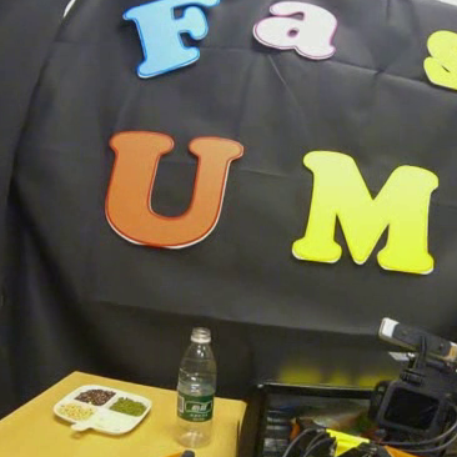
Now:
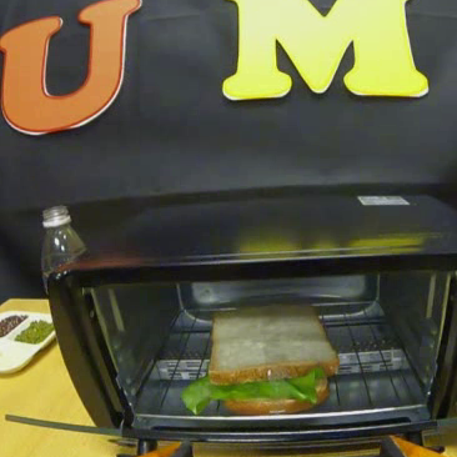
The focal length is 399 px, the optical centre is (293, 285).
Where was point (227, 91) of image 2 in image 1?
[295, 251]
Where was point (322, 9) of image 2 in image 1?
[373, 192]
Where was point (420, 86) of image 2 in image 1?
[427, 266]
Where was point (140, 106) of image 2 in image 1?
[227, 244]
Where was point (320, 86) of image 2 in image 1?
[360, 259]
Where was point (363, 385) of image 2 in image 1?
out of view
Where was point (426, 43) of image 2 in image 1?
[439, 229]
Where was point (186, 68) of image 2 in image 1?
[268, 221]
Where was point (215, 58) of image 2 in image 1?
[290, 219]
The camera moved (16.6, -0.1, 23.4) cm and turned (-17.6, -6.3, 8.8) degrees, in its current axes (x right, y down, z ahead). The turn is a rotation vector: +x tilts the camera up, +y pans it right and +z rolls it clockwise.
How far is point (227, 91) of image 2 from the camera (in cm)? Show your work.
In image 1: (295, 251)
Lens distortion: too large to triangulate
Depth ≈ 54.8 cm
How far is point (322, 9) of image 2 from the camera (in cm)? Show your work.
In image 1: (373, 192)
Lens distortion: too large to triangulate
Depth ≈ 50.3 cm
